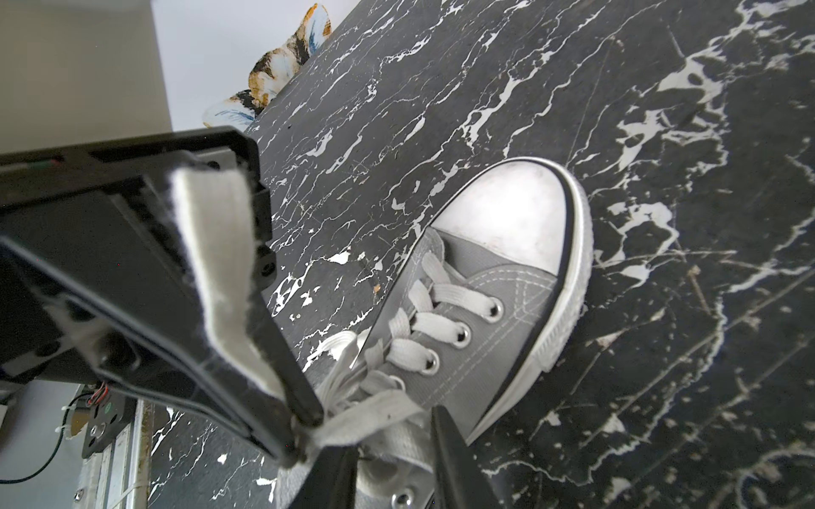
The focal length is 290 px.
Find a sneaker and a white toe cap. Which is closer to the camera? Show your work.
Sneaker: pixel (473, 325), depth ≈ 12.5 cm
White toe cap: pixel (507, 213), depth ≈ 15.1 cm
Compare the depths: 12.5 < 15.1
Answer: sneaker
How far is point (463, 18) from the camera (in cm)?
29.5
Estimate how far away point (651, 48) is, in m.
0.176
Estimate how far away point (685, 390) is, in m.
0.111
